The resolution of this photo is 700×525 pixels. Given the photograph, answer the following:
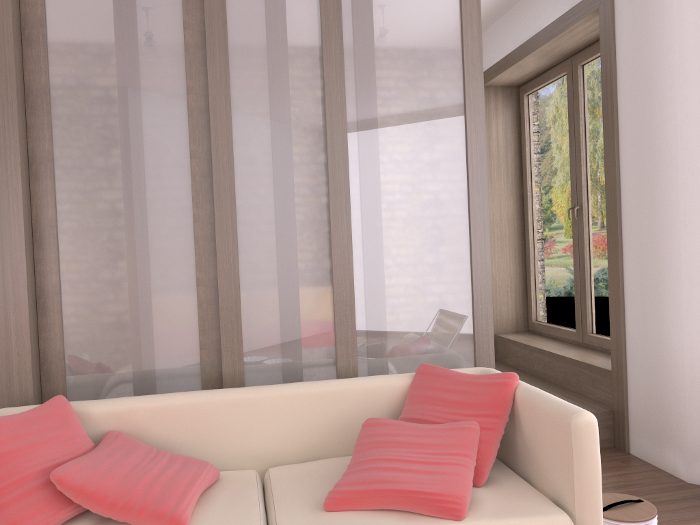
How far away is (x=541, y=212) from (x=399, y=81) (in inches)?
111

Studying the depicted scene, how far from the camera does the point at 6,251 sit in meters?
2.60

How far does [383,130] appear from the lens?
2.92m

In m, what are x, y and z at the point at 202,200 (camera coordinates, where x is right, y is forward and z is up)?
(-0.70, 2.85, 0.29)

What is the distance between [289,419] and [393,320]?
703 millimetres

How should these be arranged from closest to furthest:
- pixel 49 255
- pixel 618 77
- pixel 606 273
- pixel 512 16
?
pixel 49 255 → pixel 618 77 → pixel 606 273 → pixel 512 16

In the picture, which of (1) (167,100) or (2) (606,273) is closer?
(1) (167,100)

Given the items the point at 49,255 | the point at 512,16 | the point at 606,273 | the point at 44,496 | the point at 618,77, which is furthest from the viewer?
the point at 512,16

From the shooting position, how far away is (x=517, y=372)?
5.03m

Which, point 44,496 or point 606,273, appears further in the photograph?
point 606,273

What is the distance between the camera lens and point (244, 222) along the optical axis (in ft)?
9.37

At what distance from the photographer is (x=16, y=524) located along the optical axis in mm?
1899

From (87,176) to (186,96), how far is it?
0.59 meters

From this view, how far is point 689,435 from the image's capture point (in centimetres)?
323

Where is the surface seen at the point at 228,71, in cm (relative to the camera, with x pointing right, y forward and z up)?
(-56, 282, 89)

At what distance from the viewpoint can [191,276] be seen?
286 centimetres

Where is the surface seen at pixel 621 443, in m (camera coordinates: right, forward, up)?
(1.68, 3.76, -1.13)

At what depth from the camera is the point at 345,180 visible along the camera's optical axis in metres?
2.88

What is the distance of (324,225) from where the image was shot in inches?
115

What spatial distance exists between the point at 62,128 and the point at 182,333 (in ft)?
3.53

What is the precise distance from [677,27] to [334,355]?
2466 millimetres

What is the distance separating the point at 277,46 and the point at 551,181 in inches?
121

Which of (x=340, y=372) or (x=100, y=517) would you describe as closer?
(x=100, y=517)
